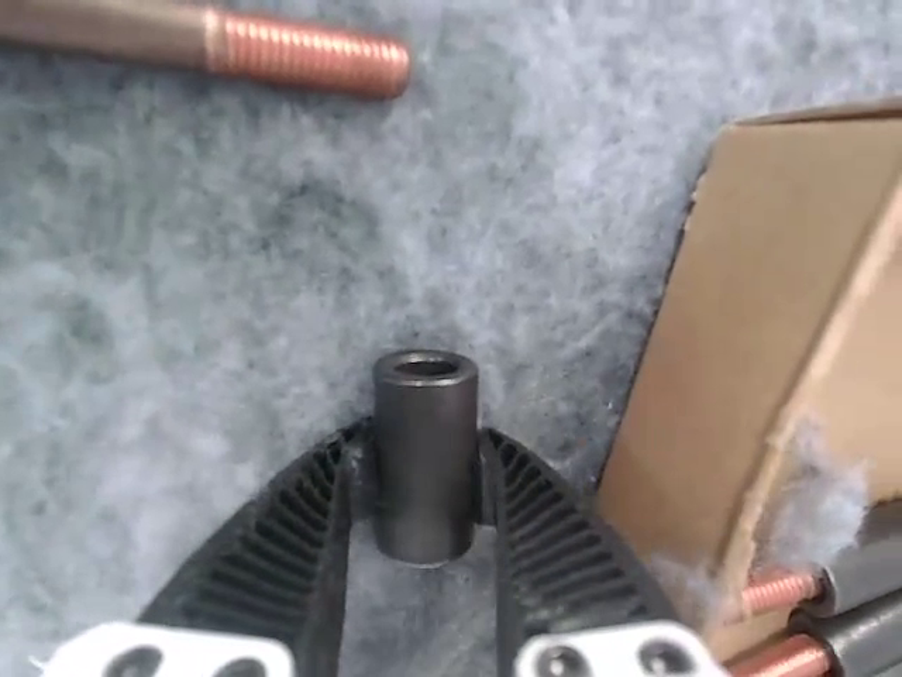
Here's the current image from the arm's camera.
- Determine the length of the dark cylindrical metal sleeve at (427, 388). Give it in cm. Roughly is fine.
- Somewhere around 4 centimeters.
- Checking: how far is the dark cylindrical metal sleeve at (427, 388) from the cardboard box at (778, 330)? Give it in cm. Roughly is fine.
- Roughly 5 centimeters in a straight line.
